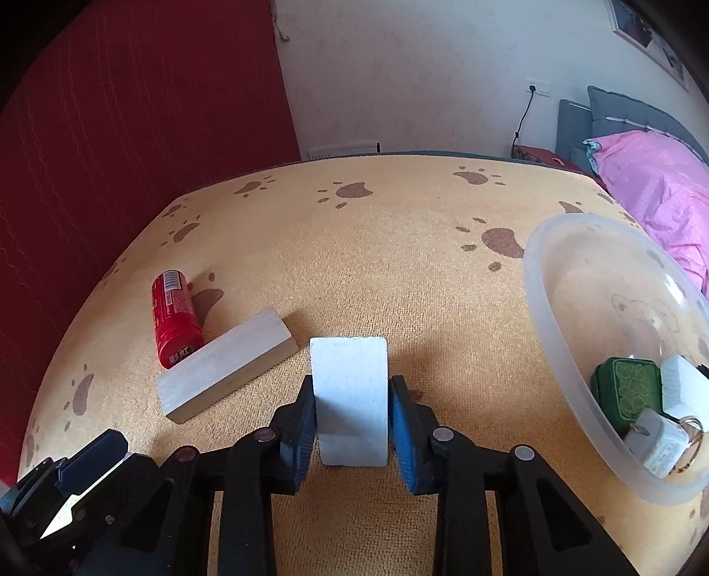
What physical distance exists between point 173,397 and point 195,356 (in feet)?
0.091

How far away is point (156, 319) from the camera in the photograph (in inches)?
5.89

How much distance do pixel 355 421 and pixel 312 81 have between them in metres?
1.588

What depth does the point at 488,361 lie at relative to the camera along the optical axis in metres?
0.130

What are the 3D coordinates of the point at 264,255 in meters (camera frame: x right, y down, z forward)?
(-0.077, -0.048, 0.217)

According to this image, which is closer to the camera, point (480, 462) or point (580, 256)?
point (480, 462)

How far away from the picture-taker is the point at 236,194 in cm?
33.7

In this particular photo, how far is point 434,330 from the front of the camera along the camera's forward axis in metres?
0.148

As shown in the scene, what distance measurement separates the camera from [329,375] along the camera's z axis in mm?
104

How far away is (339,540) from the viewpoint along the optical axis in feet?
0.277

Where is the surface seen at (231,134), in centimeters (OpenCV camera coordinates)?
(-38.5, -54.6, 64.6)

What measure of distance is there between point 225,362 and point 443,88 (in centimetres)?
156.9

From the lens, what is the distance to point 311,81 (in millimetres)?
1044

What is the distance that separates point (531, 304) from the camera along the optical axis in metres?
0.112

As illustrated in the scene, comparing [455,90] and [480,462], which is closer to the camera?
[480,462]

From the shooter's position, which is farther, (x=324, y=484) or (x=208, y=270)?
(x=208, y=270)

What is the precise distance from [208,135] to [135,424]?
2.390 feet

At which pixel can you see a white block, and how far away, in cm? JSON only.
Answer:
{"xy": [350, 399], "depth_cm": 10.4}
